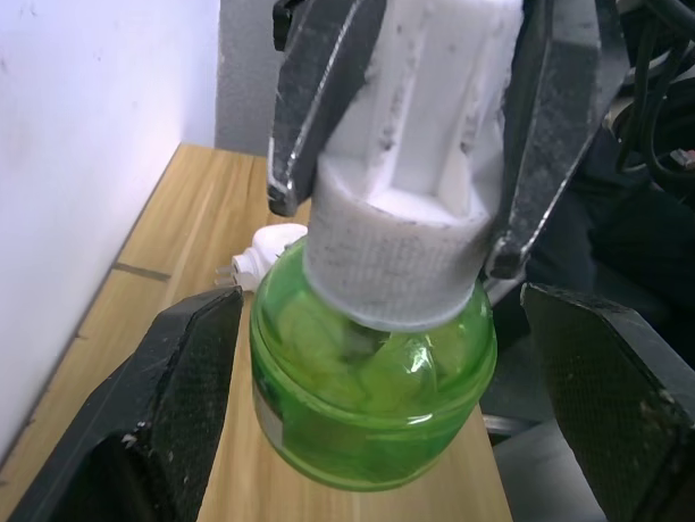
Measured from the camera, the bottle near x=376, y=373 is 8 centimeters away.
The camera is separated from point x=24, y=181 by 25 centimeters.
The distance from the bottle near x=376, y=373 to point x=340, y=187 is 3 centimeters.
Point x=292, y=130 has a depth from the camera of 6 centimeters.
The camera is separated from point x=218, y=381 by 8 centimeters.
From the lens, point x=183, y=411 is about 7 centimeters away.
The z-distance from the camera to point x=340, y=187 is 6 centimeters.
